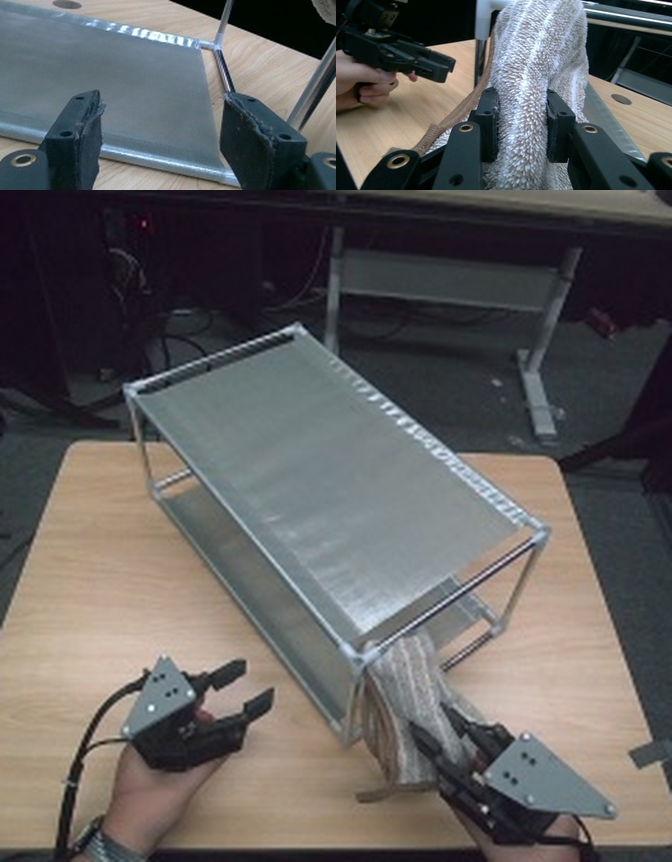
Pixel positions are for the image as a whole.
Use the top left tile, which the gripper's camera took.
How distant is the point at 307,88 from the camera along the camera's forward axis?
6.56 inches

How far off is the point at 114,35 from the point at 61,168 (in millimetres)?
341

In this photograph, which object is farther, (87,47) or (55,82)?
(87,47)

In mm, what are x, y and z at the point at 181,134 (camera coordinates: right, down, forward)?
(11, 34, 239)

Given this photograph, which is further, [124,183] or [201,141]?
[201,141]

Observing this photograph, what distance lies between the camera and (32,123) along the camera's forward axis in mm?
203

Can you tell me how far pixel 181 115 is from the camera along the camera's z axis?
0.861 ft

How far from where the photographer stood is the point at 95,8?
1.574 feet

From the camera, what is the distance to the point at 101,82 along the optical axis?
0.907ft

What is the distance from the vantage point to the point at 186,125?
0.251m

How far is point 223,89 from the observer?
32.9cm

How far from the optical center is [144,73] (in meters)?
0.316

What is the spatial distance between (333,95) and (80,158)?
1.309 feet

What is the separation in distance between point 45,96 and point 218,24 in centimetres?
40.5

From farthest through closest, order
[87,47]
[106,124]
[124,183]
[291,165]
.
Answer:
1. [87,47]
2. [106,124]
3. [124,183]
4. [291,165]

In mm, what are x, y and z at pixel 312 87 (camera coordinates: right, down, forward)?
(79, -4, 164)

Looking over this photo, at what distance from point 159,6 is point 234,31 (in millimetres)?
160
